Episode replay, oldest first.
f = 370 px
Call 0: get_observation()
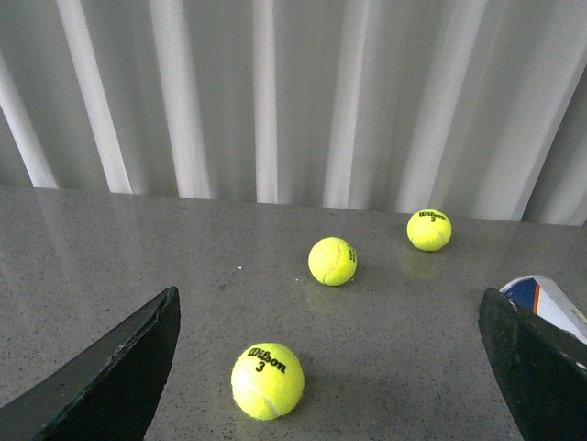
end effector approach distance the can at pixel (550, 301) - 170 mm
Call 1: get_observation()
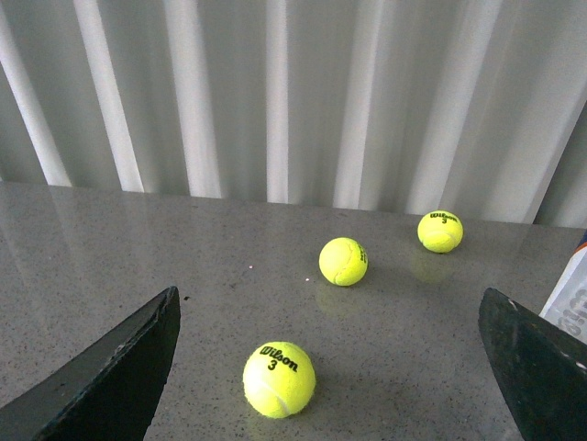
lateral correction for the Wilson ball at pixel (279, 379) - left
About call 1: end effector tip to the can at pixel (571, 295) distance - 307 mm
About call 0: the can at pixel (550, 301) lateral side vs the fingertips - right
